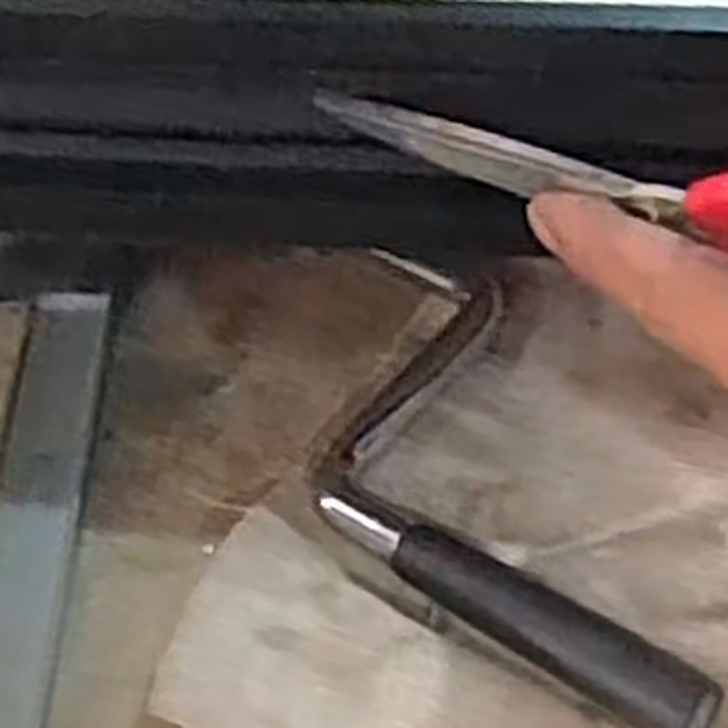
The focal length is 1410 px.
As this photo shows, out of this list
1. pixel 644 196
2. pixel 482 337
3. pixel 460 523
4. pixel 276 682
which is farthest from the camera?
pixel 482 337

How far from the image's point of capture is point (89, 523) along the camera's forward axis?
0.397 meters

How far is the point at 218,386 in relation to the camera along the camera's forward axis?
43.5cm

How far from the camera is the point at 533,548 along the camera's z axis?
1.246ft

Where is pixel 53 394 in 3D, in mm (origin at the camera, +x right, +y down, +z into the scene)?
(-94, 9, 424)

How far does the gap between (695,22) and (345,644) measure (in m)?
0.160

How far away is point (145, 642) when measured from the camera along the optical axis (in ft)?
1.219

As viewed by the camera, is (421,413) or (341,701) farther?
(421,413)

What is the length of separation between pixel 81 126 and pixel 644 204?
0.471 ft

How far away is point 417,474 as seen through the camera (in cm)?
39.9

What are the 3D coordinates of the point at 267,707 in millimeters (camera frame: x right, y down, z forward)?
(-23, 82, 332)

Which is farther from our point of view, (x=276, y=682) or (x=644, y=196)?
(x=276, y=682)

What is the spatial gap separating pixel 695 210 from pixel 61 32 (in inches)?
5.80

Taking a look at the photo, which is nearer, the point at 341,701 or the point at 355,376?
the point at 341,701

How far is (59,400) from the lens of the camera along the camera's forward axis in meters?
0.423

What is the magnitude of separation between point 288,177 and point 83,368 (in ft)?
0.364

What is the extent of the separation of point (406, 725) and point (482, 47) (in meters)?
0.154

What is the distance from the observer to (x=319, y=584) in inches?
13.70

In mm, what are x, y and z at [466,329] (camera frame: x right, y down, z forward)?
(30, -10, 428)

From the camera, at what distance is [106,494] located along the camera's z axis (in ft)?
1.326

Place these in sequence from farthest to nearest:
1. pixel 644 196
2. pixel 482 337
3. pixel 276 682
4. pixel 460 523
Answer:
pixel 482 337 > pixel 460 523 > pixel 276 682 > pixel 644 196

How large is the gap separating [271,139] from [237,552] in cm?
10.2

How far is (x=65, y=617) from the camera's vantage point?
373mm
